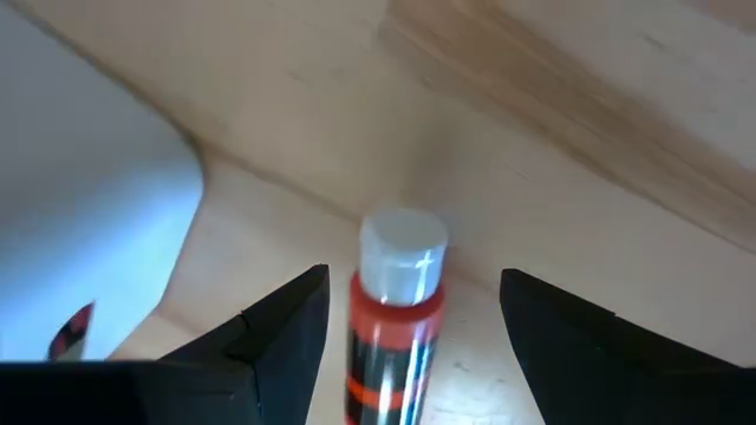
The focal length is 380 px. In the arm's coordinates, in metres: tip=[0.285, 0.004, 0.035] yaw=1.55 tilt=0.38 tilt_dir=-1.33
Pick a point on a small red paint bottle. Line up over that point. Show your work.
Small red paint bottle: at (396, 319)
Spot straight below the gripper: (420, 274)
Error right in the image ~ -0.007 m
Error up in the image ~ -0.017 m
Image right, in the arm's axes = (cos(yaw), sin(yaw)) = (cos(1.55), sin(1.55)) = (0.021, 1.000)
Image up, in the arm's axes = (-sin(yaw), cos(yaw)) = (-1.000, 0.021)
Move = error right * image right + error up * image up = -0.007 * (0.021, 1.000) + (-0.017) * (-1.000, 0.021) = (0.017, -0.007) m
Target = tip + move = (0.285, 0.004) + (0.017, -0.007) = (0.302, -0.003) m
Distance to move = sqrt(0.017**2 + (-0.007)**2) = 0.018 m
Already lined up (within 0.02 m)? 0.018 < 0.02, so yes
